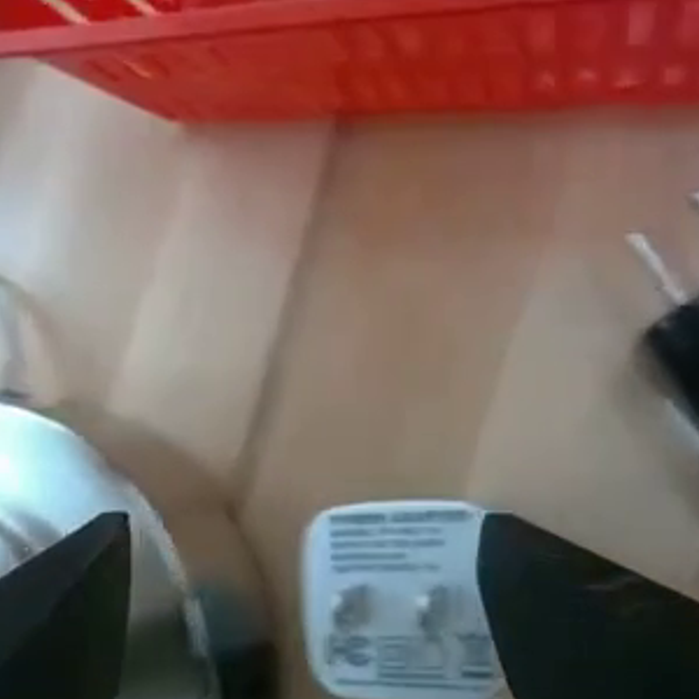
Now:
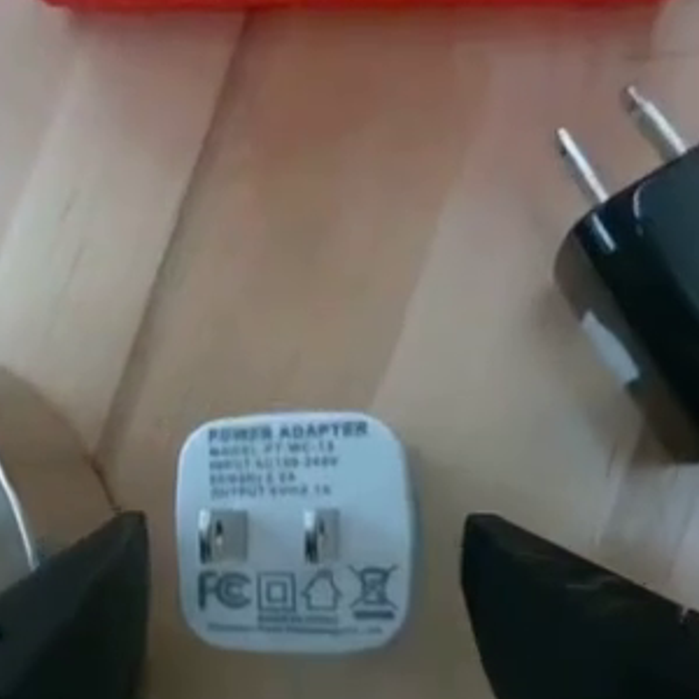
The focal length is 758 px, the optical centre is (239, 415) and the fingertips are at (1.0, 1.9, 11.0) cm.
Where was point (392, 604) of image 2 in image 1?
[493, 667]
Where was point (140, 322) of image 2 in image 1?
[260, 394]
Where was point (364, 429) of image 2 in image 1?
[464, 516]
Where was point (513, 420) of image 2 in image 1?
[602, 488]
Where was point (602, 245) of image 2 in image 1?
[674, 348]
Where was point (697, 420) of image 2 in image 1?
out of view
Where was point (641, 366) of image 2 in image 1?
out of view
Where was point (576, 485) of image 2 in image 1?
[663, 550]
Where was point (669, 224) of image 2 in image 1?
out of view
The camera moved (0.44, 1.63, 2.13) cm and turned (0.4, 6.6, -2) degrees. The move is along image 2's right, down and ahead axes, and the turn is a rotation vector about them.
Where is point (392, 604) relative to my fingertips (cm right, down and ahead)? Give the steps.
Match in image 1: (493, 667)
Lens distortion: small
Corrected for the turn = (493, 667) rotated by (-0.4, -6.6, 2) degrees = (391, 672)
Parallax in y = 672 - 604 = 68 px
Pixels from centre = 672 - 415 = 257 px
Depth = (focal length · move down - pixels from centre · move ahead) / parallax = (758 · 1.63 - 257 · 2.13) / 68 = (1235.54 - 547.41) / 68 = 688.13 / 68 = 10.1 cm
Right of the camera = (x - centre x) · depth / focal length = (392 - 239) · 10.1 / 758 = 2.0 cm
Down from the camera = (y - centre y) · depth / focal length = (604 - 415) · 10.1 / 758 = 2.5 cm
Offset = (right, down, depth) - fingertips = (2.0, 2.5, 10.1) - (1.0, 1.9, 11.0) = (1.0, 0.6, -0.9) cm
Between the fingers? yes
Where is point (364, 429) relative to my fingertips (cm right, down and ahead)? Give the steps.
Match in image 1: (464, 516)
Lens distortion: small
Corrected for the turn = (464, 516) rotated by (-0.4, -6.6, 2) degrees = (368, 525)
Parallax in y = 525 - 429 = 96 px
Pixels from centre = 525 - 415 = 110 px
Depth = (focal length · move down - pixels from centre · move ahead) / parallax = (758 · 1.63 - 110 · 2.13) / 96 = (1235.54 - 234.3) / 96 = 1001.24 / 96 = 10.4 cm
Right of the camera = (x - centre x) · depth / focal length = (364 - 239) · 10.4 / 758 = 1.7 cm
Down from the camera = (y - centre y) · depth / focal length = (429 - 415) · 10.4 / 758 = 0.2 cm
Offset = (right, down, depth) - fingertips = (1.7, 0.2, 10.4) - (1.0, 1.9, 11.0) = (0.7, -1.7, -0.6) cm
Between the fingers? maybe
